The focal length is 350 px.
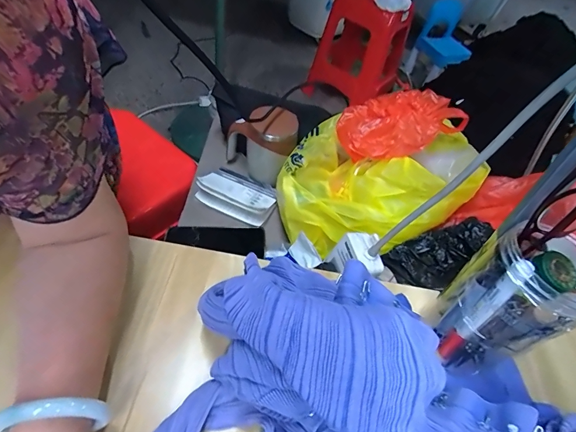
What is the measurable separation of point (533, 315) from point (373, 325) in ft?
0.466

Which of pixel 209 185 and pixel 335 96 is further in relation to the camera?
pixel 335 96

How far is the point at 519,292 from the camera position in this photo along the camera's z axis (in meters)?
0.273

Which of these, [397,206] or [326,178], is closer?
[397,206]

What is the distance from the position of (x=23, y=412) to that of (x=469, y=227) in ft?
1.785

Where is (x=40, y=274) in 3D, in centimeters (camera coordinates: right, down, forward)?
(-20.3, 4.8, 29.4)

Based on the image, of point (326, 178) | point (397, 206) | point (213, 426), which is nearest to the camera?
point (213, 426)

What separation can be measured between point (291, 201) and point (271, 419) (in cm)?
34.4

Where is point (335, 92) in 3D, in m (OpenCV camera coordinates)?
(0.292, -0.745, 2.168)

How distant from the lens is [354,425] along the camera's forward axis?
20.6cm

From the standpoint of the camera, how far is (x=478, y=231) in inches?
20.07

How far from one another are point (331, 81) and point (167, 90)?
93.2 cm

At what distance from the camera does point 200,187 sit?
2.132 ft

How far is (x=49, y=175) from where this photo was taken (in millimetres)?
225

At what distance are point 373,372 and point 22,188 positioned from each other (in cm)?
23.9

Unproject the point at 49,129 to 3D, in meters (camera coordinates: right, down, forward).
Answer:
(-0.132, -0.047, 0.202)

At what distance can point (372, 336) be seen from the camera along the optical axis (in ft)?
0.716

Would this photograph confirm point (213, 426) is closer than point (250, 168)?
Yes

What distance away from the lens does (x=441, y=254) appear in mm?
541

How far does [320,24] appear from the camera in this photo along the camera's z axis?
238.8cm

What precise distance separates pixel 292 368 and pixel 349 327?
45 mm

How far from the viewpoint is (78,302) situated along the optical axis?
278mm

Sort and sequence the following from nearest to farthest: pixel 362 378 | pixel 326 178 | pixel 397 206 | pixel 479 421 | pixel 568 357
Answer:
pixel 362 378 < pixel 479 421 < pixel 568 357 < pixel 397 206 < pixel 326 178
